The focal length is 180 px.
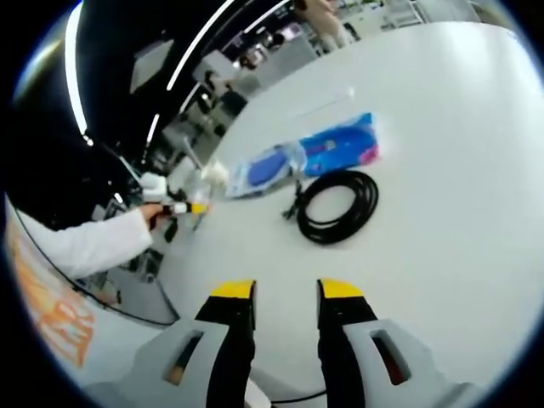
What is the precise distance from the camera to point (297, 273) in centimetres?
21.0

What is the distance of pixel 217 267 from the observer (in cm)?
32.7

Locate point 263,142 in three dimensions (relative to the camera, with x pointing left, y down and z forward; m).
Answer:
(0.052, -0.160, 0.494)

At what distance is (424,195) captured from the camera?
151 millimetres

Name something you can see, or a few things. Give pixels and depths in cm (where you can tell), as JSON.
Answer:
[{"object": "white sleeve", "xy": [93, 246]}, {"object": "blue pouch", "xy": [310, 157], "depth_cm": 29.5}, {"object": "coiled black cable", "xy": [336, 208]}]

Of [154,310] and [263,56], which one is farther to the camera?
[263,56]

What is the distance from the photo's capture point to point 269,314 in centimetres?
19.8

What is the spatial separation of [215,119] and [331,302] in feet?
15.371

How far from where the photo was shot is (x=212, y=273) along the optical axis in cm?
32.5

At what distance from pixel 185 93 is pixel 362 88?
457.3 centimetres

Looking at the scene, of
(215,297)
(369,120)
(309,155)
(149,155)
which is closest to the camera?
(215,297)

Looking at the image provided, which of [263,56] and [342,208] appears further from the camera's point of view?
[263,56]

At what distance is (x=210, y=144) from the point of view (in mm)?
4296

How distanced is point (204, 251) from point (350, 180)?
359 millimetres

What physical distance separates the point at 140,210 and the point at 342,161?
454mm

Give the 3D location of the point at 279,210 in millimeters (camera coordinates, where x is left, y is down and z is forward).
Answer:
(5, 19, 295)

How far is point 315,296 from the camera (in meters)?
0.177

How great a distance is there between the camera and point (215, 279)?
310 mm
